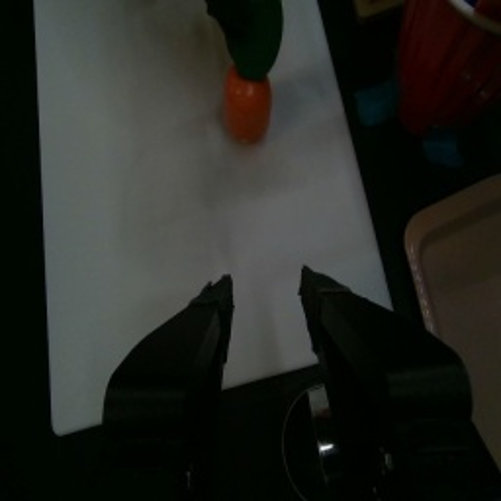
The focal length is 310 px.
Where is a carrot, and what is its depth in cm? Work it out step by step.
Location: (243, 102)
Endpoints: (224, 104), (271, 104)
Size in pixels = 271 - 224 = 47 px
Actual size: about 3.7 cm
Distance from the camera = focal length * actual size / size in pixels = 310 * 3.7 / 47 = 24.4 cm
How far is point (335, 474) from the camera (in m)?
0.21
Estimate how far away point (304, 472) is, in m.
0.23
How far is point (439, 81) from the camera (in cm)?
20.2
